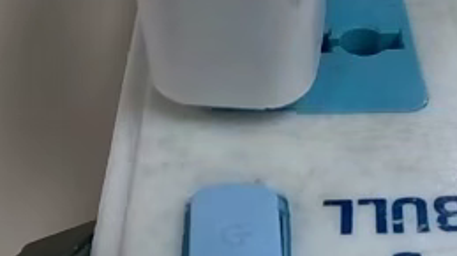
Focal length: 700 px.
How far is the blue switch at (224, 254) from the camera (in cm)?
8.0
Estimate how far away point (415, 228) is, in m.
0.084
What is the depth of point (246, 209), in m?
0.083
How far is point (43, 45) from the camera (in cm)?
15.7
